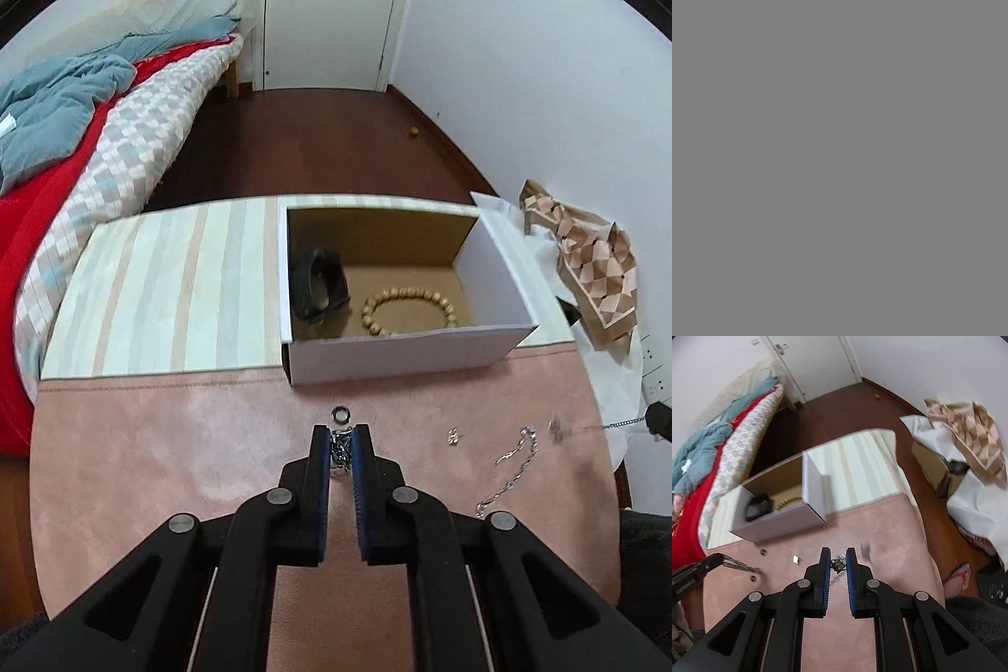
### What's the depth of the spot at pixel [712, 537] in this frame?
38.6 centimetres

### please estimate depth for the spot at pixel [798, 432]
144.6 centimetres

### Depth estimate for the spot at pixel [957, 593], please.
40.1 centimetres

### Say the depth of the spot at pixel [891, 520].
23.9 centimetres

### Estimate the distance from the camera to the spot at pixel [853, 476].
30.9 centimetres

